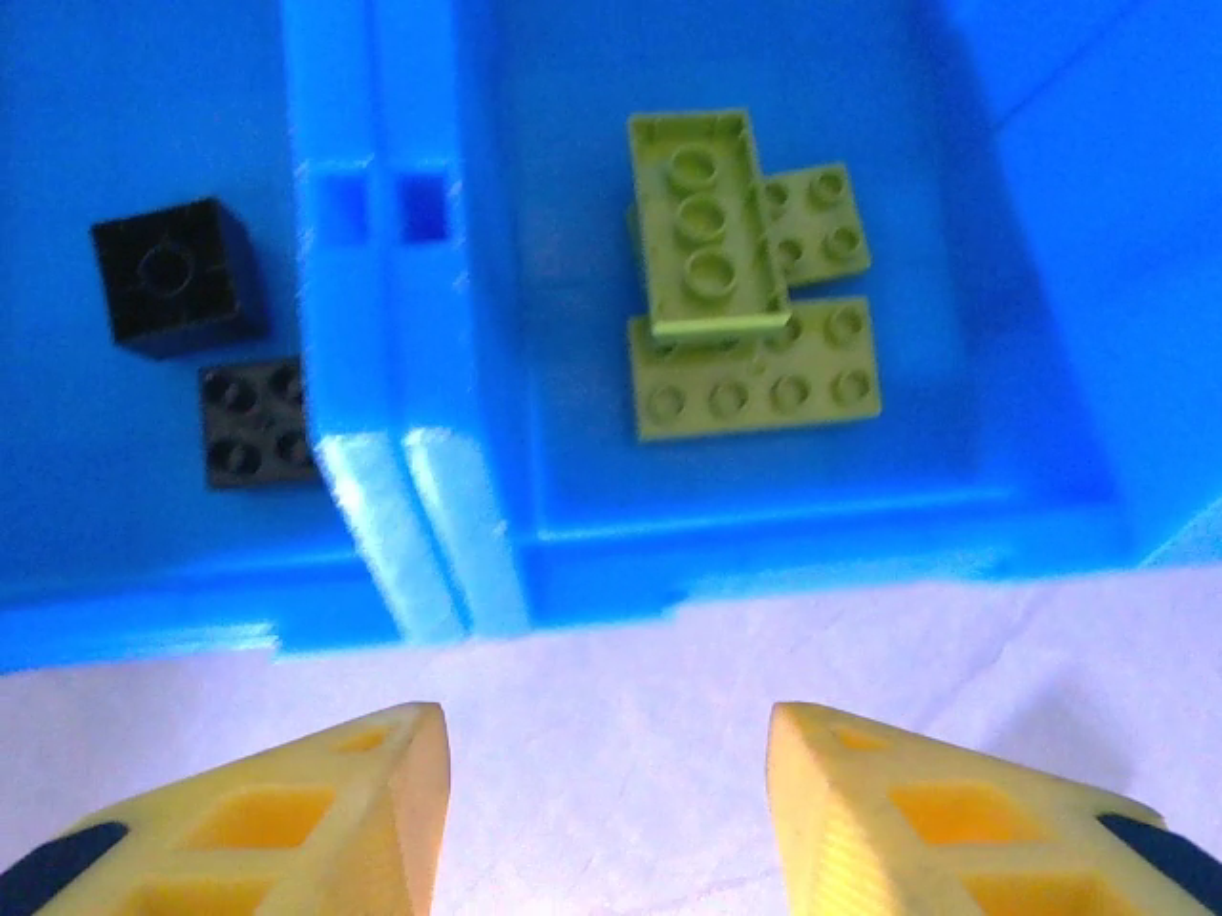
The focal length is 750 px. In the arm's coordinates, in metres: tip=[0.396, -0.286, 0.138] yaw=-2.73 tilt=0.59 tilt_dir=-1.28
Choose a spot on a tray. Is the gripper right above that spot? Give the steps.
Tray: at (411, 552)
Spot straight below the gripper: (568, 643)
Offset right in the image: about -0.029 m
Offset up in the image: about 0.024 m
Image right, in the arm's axes = (cos(yaw), sin(yaw)) = (cos(-2.73), sin(-2.73)) = (-0.916, -0.400)
Image up, in the arm's axes = (-sin(yaw), cos(yaw)) = (0.400, -0.916)
Move = offset right * image right + offset up * image up = -0.029 * (-0.916, -0.400) + 0.024 * (0.400, -0.916) = (0.036, -0.010) m
New position = tip + move = (0.396, -0.286) + (0.036, -0.010) = (0.432, -0.296) m
Length of the move = sqrt(0.036^2 + (-0.010)^2) = 0.037 m
Lined up (within 0.02 m)? 0.037 >= 0.02, so no
